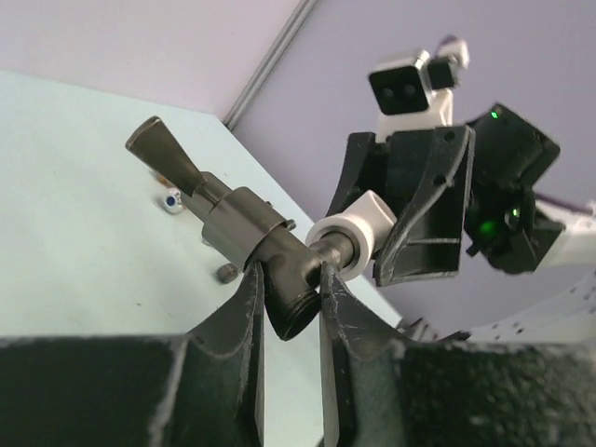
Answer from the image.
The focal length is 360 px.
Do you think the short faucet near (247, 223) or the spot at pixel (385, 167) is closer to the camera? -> The short faucet near (247, 223)
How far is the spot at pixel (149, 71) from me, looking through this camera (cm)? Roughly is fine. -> 72cm
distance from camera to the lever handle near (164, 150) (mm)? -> 133mm
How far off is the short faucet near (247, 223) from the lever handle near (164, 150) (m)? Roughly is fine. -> 0.04m
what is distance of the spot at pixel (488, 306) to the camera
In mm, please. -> 788mm
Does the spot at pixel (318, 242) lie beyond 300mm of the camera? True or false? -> False
